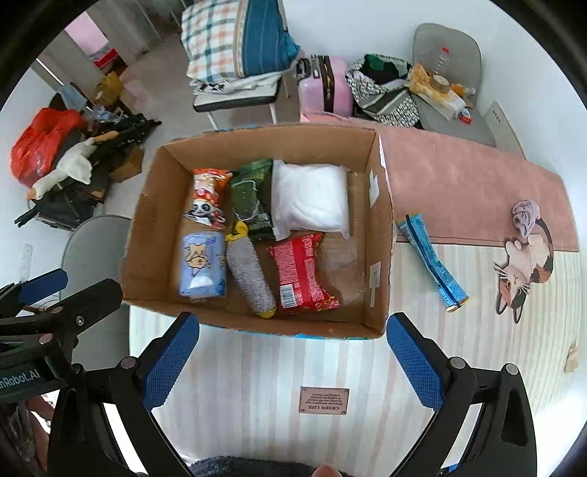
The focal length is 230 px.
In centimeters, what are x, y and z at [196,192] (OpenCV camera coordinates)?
(-15.0, -9.0, 32.8)

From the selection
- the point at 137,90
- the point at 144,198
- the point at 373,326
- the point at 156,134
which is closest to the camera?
the point at 373,326

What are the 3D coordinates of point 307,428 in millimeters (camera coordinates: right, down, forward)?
(26, 285, 278)

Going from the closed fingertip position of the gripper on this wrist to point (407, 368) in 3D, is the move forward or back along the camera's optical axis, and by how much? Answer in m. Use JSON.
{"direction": "back", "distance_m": 0.048}

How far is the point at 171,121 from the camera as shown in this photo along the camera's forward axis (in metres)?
1.47

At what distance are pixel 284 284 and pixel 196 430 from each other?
1.107 ft

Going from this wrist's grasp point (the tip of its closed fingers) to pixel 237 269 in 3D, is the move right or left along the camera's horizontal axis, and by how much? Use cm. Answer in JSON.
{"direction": "left", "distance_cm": 7.4}

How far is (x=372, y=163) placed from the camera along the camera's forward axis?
0.948 feet

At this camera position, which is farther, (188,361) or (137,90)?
(137,90)

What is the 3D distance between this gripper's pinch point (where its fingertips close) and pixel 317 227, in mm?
185

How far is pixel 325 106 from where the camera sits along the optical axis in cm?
82.9

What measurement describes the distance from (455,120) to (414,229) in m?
0.84

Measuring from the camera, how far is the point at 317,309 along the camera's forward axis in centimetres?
29.6

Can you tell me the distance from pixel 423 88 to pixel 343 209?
2.873ft

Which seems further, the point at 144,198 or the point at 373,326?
the point at 144,198

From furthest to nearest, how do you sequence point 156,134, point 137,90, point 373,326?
point 137,90 > point 156,134 > point 373,326

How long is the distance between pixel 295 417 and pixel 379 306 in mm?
230

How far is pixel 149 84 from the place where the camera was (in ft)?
5.86

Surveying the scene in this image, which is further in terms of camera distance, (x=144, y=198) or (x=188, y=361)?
(x=188, y=361)

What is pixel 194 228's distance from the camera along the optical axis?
368 millimetres

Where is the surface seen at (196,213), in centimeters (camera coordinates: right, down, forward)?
(-15.1, -5.7, 33.7)

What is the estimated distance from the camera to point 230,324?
22.9 cm

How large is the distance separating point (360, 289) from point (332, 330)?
0.341 ft

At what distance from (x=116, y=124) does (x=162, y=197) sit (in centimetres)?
170.2

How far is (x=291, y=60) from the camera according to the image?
742 mm

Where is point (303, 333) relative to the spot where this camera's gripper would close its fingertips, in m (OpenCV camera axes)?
(0.011, 0.045, 0.079)

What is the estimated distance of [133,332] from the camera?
34.8 centimetres
